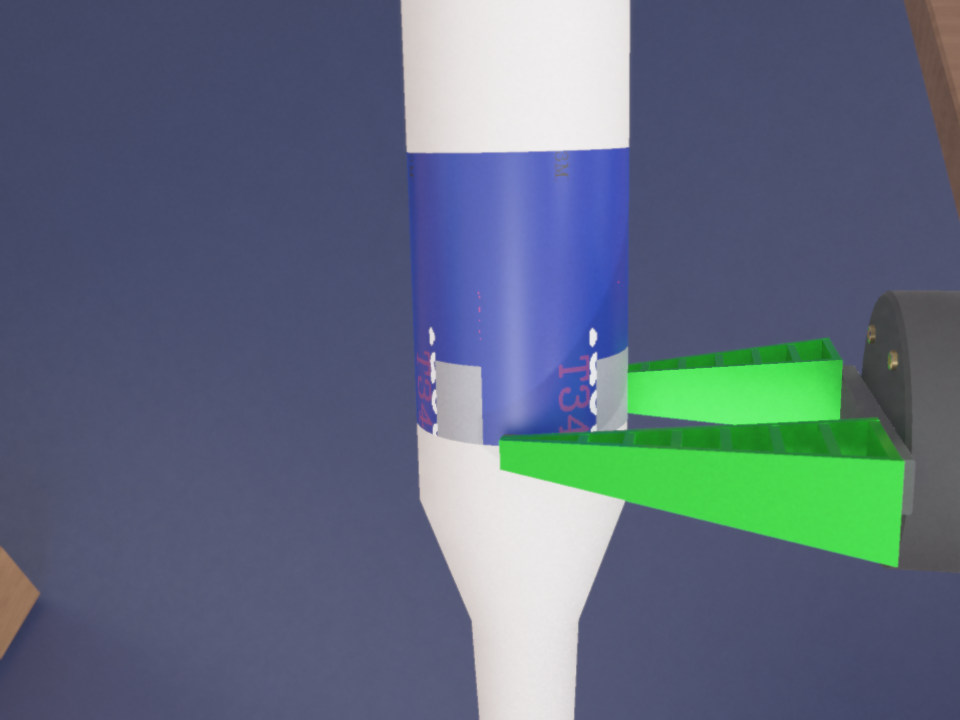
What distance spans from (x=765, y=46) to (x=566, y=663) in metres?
1.455

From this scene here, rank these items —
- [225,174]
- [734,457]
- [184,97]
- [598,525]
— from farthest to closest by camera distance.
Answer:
1. [184,97]
2. [225,174]
3. [598,525]
4. [734,457]

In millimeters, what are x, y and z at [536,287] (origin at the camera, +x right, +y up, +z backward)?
(14, 18, -265)

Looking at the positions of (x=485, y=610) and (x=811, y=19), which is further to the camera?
(x=811, y=19)

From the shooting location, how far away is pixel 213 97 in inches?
61.68

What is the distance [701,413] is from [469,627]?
2.494 feet

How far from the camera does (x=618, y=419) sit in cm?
28.7

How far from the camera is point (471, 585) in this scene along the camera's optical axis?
297 mm

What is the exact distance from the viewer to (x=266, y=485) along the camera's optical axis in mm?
1150

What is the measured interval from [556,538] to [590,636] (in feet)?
2.574

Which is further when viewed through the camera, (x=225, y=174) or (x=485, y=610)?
(x=225, y=174)

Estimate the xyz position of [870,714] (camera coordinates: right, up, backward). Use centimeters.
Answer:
(35.9, -32.6, -97.2)

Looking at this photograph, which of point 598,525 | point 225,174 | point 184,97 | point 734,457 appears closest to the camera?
point 734,457

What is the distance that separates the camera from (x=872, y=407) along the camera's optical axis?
0.920 feet

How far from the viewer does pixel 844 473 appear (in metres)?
0.226

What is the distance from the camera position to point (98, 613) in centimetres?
106.5

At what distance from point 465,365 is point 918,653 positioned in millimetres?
889

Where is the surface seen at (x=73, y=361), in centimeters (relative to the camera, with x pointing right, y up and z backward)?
(-48.7, -0.2, -126.7)

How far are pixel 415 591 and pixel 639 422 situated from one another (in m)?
0.315

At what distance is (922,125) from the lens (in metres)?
1.466

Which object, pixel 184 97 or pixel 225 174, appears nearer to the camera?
pixel 225 174

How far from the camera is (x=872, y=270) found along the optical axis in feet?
4.284

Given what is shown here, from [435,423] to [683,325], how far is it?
1.014 m
